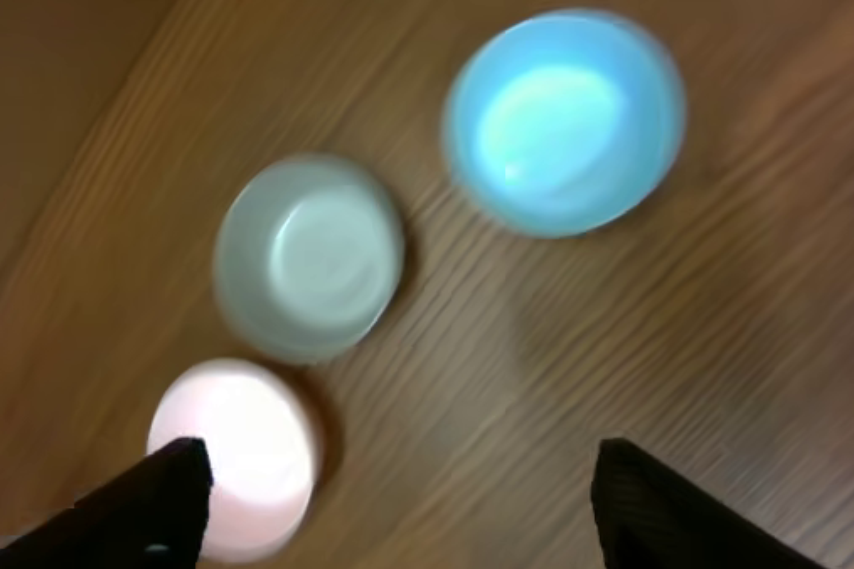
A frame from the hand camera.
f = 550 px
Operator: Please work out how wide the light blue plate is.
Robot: 139 mm
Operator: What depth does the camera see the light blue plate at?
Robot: 332 mm
